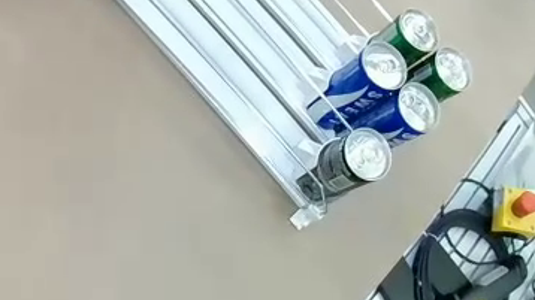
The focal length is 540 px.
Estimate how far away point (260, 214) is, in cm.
59.2
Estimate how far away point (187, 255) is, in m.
0.562
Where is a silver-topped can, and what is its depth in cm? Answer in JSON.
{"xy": [443, 72], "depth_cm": 52.0}
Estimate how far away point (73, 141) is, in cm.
54.8
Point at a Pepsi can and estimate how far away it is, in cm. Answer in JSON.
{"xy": [369, 79], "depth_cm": 49.4}
